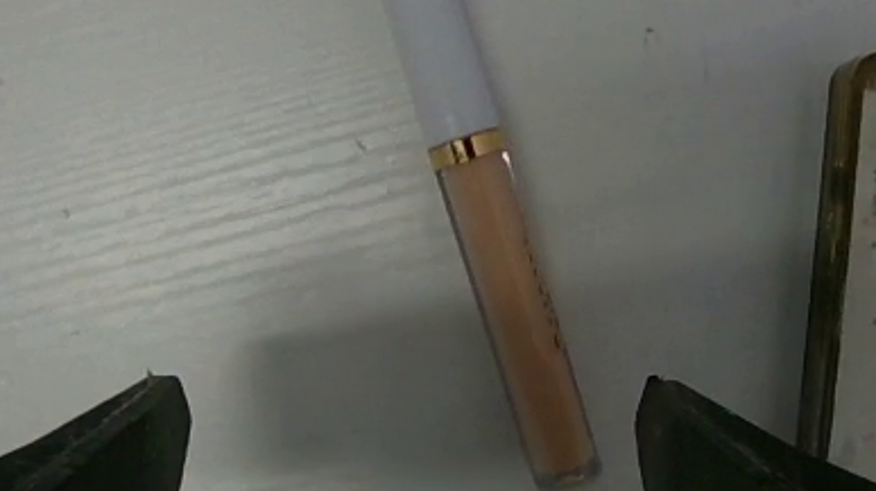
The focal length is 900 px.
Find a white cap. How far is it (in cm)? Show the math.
Position in the image: (447, 78)
Edges: (396, 39), (467, 17)
Size in pixels = √((467 − 396)² + (39 − 17)²) = 74 px
Real size ≈ 1.3 cm
Distance from the camera = focal length × real size ÷ size in pixels = 900 × 1.3 ÷ 74 = 15.8 cm
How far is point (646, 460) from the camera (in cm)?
14.2
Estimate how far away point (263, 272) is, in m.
0.17
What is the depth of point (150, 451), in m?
0.13
